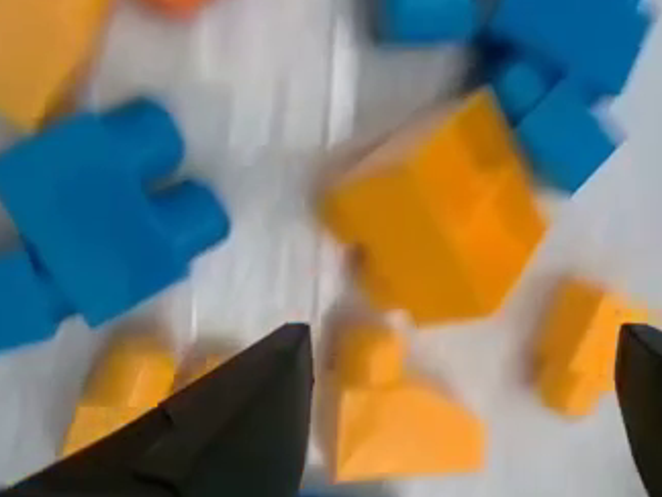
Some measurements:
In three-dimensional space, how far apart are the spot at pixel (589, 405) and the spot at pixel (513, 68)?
15.0 centimetres.
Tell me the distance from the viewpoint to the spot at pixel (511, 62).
25.0 centimetres.
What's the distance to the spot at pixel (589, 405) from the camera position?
28.4 centimetres.
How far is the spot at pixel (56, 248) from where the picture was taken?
22.4 centimetres.
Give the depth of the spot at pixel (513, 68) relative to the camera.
24.8 centimetres.
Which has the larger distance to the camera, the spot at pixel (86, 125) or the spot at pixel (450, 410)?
The spot at pixel (450, 410).
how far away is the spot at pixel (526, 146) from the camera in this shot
25.6 centimetres.
